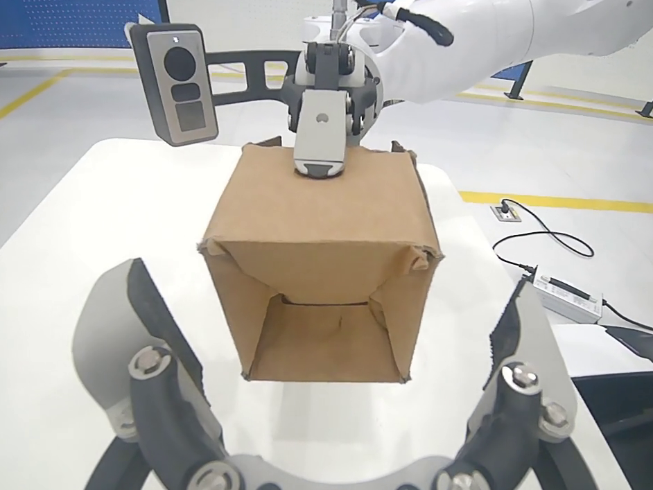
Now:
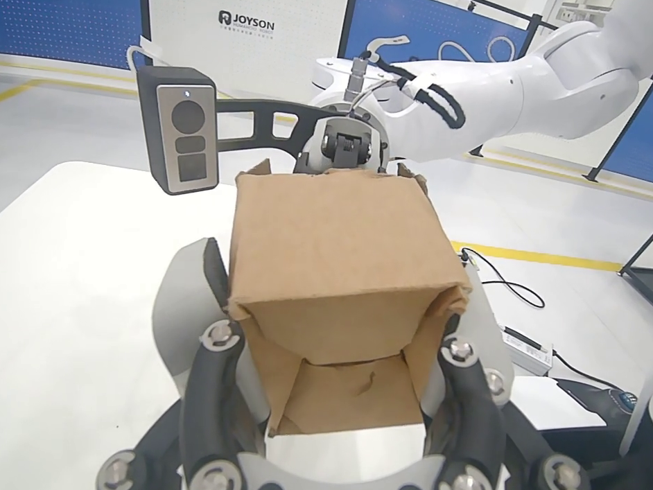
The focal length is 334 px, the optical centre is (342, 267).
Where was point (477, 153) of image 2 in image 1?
[516, 96]
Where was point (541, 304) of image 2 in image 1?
[589, 253]
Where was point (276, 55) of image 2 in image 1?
[294, 13]
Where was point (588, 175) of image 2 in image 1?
[643, 111]
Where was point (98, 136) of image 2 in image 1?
[130, 119]
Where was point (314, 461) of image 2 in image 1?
[355, 396]
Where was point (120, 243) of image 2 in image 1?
[161, 210]
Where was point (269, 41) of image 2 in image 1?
out of view
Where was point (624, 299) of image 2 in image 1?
out of view
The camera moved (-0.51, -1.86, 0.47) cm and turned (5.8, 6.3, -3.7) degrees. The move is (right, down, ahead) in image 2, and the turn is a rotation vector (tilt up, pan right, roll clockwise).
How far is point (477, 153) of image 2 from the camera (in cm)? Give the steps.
Same point in image 1: (516, 96)
Lens distortion: small
Without the rotation = (516, 96) rotated by (-5.8, -6.3, 3.7) degrees = (474, 153)
Parallax in x = 474 − 477 = -3 px, too small to triangulate
Depth by eye ≈ 316.2 cm
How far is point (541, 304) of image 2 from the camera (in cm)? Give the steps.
Same point in image 1: (589, 253)
Lens distortion: too large to triangulate
Depth by eye ≈ 156.2 cm
